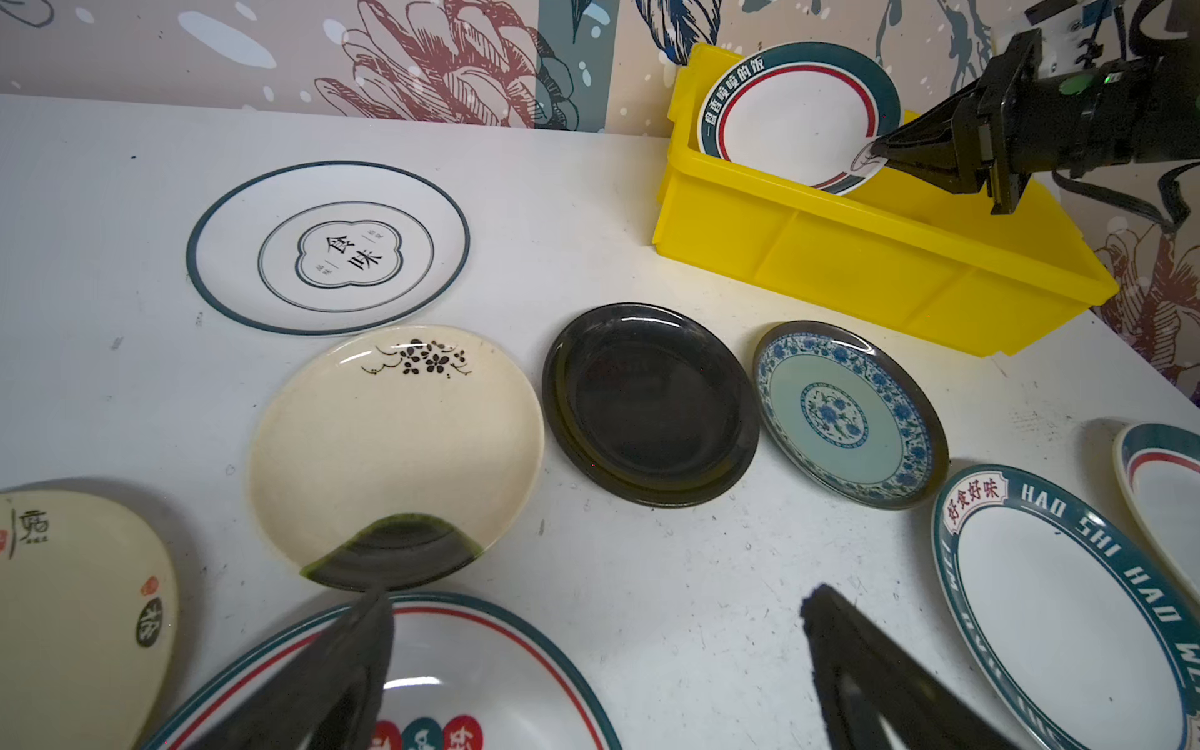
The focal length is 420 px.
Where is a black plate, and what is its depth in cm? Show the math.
Location: (649, 402)
Edges: (545, 357), (754, 453)
Span in pixels = √((754 − 545)² + (453 − 357)²) = 230 px
Physical span ≈ 15.1 cm
Distance = focal length × physical span ÷ span in pixels = 420 × 15.1 ÷ 230 = 27.6 cm
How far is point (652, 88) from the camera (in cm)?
50.7
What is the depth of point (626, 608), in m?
0.225
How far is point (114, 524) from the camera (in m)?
0.189
